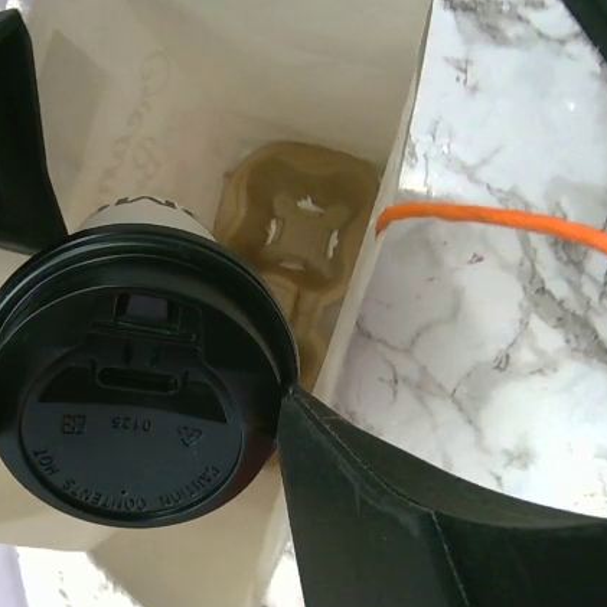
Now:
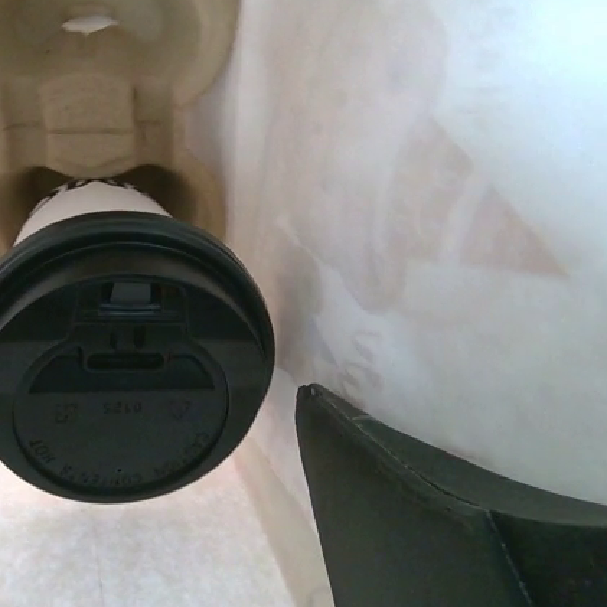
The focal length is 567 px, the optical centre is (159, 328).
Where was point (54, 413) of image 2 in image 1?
moved
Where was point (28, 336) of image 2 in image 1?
moved
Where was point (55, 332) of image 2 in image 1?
moved
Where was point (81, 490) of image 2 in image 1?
moved
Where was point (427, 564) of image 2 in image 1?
on the gripper
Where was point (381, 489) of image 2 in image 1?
on the gripper
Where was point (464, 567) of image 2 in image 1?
on the gripper
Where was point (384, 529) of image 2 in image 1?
on the gripper
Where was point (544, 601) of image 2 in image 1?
on the gripper
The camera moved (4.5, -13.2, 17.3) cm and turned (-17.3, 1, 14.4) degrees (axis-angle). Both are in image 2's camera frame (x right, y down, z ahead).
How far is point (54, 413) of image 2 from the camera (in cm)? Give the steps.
Match in image 1: it moved, so can't triangulate
Depth ≈ 13.1 cm
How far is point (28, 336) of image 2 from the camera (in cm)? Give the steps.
Match in image 1: it moved, so can't triangulate
Depth ≈ 12.3 cm
